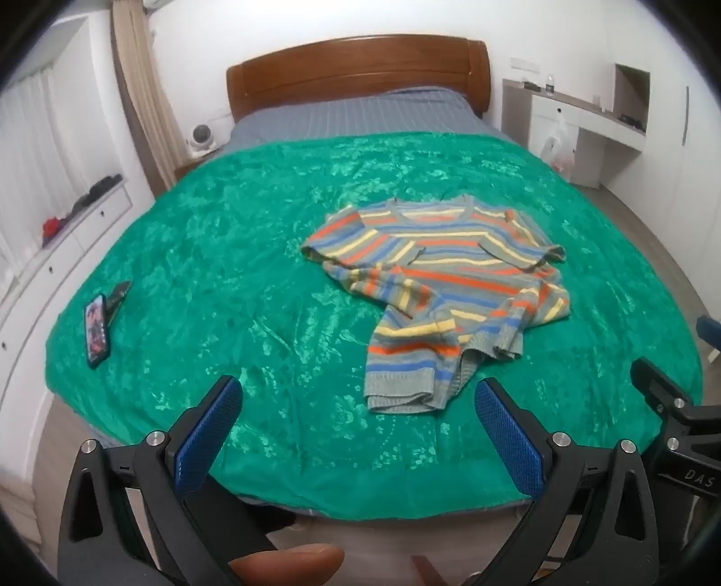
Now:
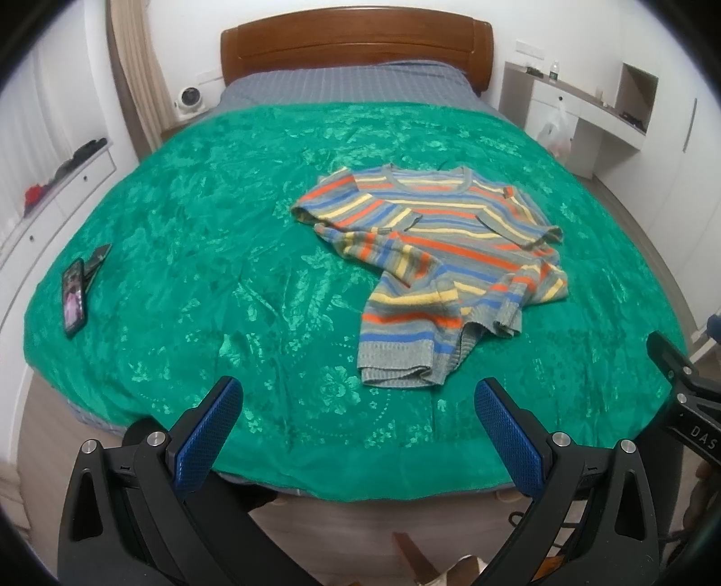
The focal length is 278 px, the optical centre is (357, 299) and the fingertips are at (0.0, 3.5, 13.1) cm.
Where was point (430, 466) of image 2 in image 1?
[435, 487]
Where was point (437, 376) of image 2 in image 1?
[438, 401]
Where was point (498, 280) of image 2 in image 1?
[499, 306]
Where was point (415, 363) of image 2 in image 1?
[417, 390]
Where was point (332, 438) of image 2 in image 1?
[342, 461]
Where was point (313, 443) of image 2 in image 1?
[324, 467]
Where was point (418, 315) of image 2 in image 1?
[419, 345]
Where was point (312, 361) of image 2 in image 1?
[323, 391]
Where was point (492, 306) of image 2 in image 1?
[491, 332]
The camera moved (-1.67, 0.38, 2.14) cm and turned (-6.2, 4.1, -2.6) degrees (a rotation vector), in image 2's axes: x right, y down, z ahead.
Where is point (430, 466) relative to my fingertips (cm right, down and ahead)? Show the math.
In image 1: (435, 487)
Lens distortion: too large to triangulate
Depth by eye ≈ 21.8 cm
Right of the camera ≈ 6.8 cm
Down from the camera ≈ 15.5 cm
From the fingertips = (right, down, depth) − fingertips = (6.8, 15.5, 21.8) − (0.0, 3.5, 13.1) = (6.8, 12.0, 8.7) cm
Between the fingers? no
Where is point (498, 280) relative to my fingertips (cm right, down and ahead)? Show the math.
In image 1: (499, 306)
Lens distortion: small
With the camera's turn undone = (499, 306) rotated by (6.2, -4.1, 2.6) degrees = (475, 282)
Disparity in x = 475 − 498 = -23 px
Pixels from centre = 475 − 357 = 118 px
Depth = (focal length × move right − pixels from centre × move ahead) / disparity = (278 × (-1.67) − 118 × 2.14) / (-23) = (-464.26 − 252.52) / (-23) = -716.78 / (-23) = 31.2 cm
Right of the camera ≈ 17.5 cm
Down from the camera ≈ -2.3 cm
From the fingertips = (right, down, depth) − fingertips = (17.5, -2.3, 31.2) − (0.0, 3.5, 13.1) = (17.5, -5.8, 18.1) cm
Between the fingers? no
